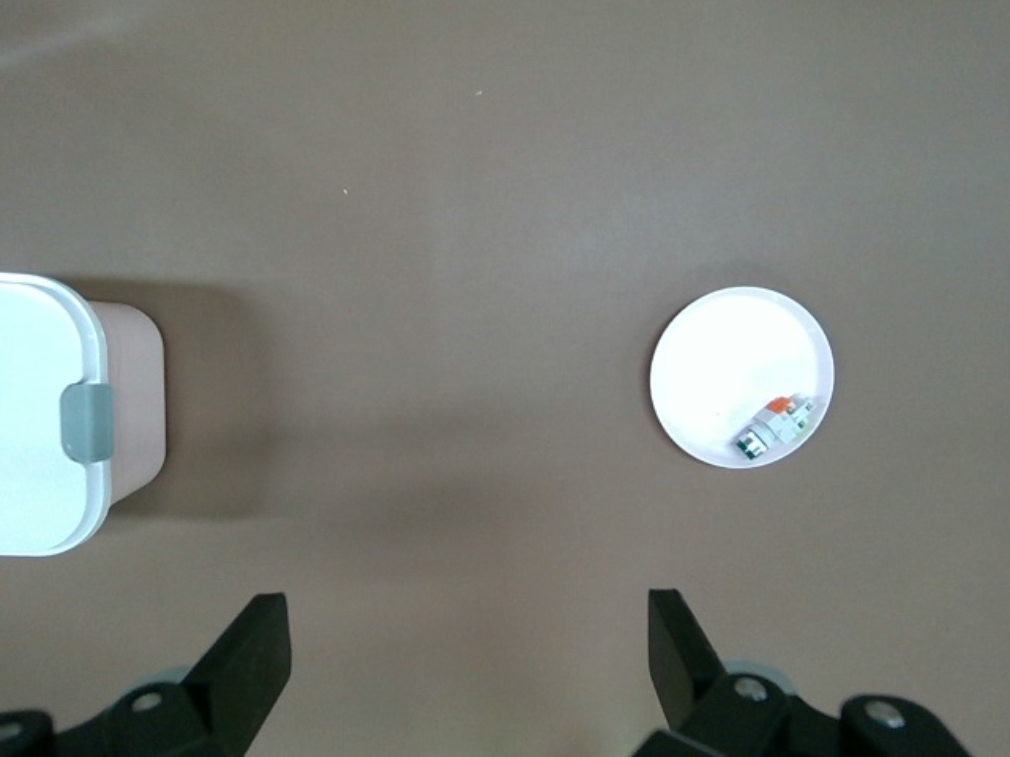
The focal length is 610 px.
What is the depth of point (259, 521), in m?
0.667
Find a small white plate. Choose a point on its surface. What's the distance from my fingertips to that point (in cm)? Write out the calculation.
Where the fingertips would meet: pixel (468, 603), depth ~ 16.4 cm
Small white plate: pixel (745, 346), depth ~ 62.2 cm
Ahead = object depth - fingertip depth = 62.2 - 16.4 = 45.8 cm
Right of the fingertips ~ 25.3 cm
Down from the fingertips ~ -9.5 cm
Total distance = sqrt(ahead**2 + right**2 + down**2) = sqrt(45.8**2 + 25.3**2 + (-9.5)**2) = 53.2 cm
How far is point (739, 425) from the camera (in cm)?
63.2
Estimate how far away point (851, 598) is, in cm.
65.4
